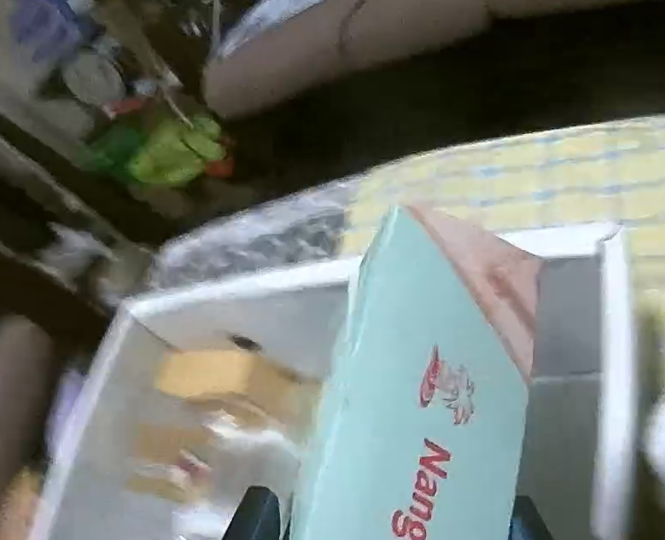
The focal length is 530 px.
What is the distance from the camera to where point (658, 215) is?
0.800 feet

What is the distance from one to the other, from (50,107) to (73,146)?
0.584 feet

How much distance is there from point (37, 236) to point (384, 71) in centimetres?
110.3

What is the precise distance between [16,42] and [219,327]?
1899mm

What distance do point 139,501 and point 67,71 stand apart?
1.67 m

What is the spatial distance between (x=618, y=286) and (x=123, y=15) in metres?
1.78

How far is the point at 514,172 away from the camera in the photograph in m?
0.33

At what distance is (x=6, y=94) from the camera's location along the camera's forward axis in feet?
5.03

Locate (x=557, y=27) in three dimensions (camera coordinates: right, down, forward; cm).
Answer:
(31.5, -37.2, 67.0)

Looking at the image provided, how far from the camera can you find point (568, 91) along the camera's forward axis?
0.74 metres

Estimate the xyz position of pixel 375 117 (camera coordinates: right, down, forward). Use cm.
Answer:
(7.3, -28.5, 94.9)

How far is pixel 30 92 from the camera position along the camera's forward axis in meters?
1.61

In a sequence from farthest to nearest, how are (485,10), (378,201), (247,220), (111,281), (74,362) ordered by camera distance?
(111,281)
(74,362)
(485,10)
(247,220)
(378,201)

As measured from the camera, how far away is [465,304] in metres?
0.12

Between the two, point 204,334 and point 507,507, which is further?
point 204,334

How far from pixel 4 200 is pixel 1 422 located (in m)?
0.81

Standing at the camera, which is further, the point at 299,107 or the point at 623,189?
the point at 299,107

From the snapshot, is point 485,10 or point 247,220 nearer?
point 247,220

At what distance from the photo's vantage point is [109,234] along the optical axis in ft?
4.47

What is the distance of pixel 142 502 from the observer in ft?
1.05

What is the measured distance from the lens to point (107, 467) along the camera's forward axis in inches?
12.14

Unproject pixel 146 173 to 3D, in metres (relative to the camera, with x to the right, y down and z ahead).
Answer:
(-0.509, -0.276, 1.372)

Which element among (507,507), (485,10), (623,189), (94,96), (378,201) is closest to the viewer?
(507,507)
